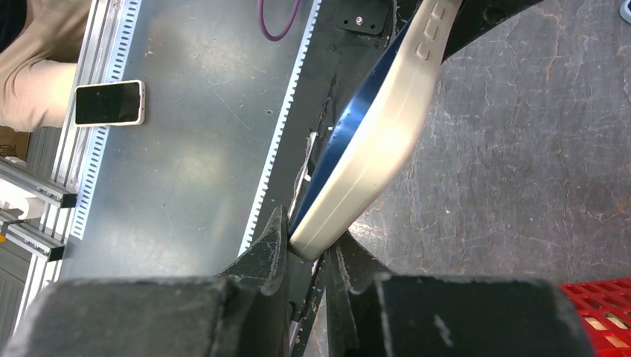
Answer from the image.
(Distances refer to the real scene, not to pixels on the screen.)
<question>Calculate the distance from point (382, 30) to point (449, 236).</question>
<answer>296 millimeters.</answer>
<question>Which of point (382, 30) and point (28, 53) is at the greater distance from the camera?</question>
<answer>Point (28, 53).</answer>
<question>Distance of point (546, 133) from the lens?</question>
<answer>390 millimeters.</answer>
<question>If I'm looking through this camera, how far away is point (420, 219)?</question>
<answer>436 millimeters.</answer>
<question>How far back from the lens is point (350, 150)?</question>
<answer>87 millimeters.</answer>
<question>How far off is point (28, 53) from point (546, 133)?</question>
<answer>1030 millimeters.</answer>
<question>Which is further off, point (213, 42) or point (449, 236)?</question>
<answer>Point (213, 42).</answer>
